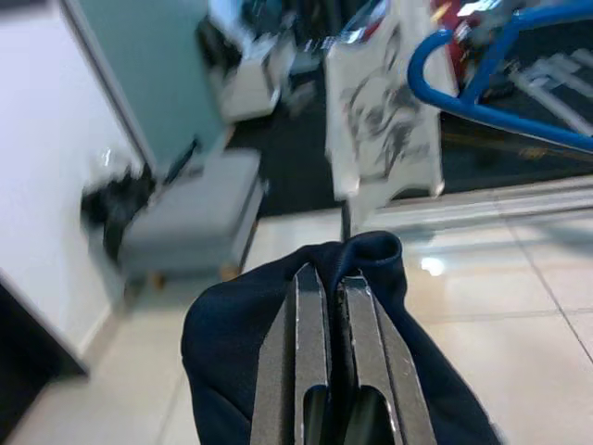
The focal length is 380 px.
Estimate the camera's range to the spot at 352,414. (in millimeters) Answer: 68 mm from the camera.
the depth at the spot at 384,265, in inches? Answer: The spot at 384,265 sits about 4.2 in away.
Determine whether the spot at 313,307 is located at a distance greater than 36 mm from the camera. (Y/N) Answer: Y
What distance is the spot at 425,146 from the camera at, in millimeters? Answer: Close to 1013 mm.
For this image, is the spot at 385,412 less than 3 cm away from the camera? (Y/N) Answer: N
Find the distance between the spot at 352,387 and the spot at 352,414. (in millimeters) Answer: roughly 5 mm
